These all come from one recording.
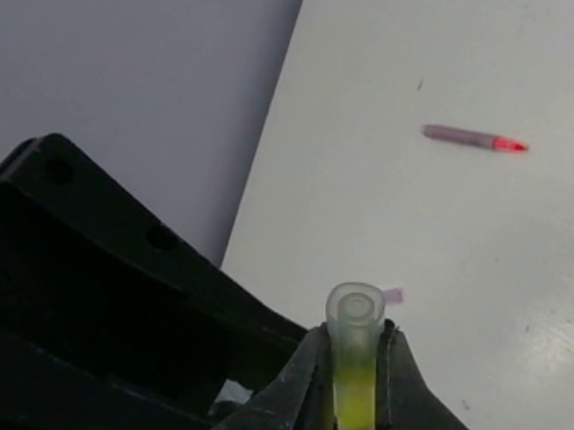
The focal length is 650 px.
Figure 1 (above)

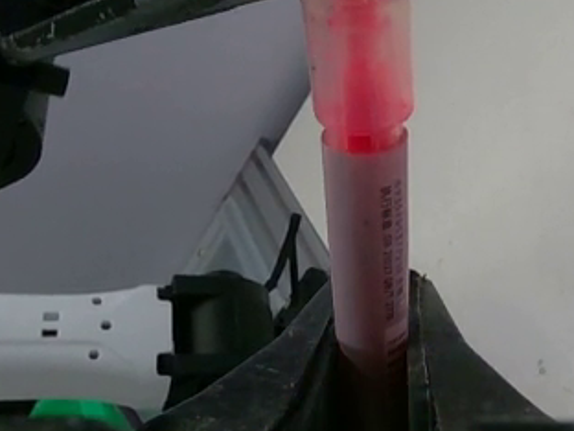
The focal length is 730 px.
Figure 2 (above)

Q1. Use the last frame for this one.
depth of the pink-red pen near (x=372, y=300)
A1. 4.0in

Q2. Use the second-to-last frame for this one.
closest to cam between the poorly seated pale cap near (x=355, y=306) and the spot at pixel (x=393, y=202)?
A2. the poorly seated pale cap near (x=355, y=306)

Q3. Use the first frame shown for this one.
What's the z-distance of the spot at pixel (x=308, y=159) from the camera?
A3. 27.3in

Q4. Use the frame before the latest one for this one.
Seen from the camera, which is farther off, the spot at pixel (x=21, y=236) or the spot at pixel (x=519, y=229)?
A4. the spot at pixel (x=519, y=229)

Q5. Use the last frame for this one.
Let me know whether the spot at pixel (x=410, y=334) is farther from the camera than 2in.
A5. yes

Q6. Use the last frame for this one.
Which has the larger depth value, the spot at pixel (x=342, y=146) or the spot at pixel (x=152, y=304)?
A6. the spot at pixel (x=152, y=304)

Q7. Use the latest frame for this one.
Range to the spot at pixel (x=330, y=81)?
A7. 3.4in

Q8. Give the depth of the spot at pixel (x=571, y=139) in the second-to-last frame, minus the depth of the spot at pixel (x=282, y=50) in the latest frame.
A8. -10.4in

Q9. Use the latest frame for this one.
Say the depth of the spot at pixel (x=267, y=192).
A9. 28.3in

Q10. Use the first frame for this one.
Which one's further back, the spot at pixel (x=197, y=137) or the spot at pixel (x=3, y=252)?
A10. the spot at pixel (x=197, y=137)

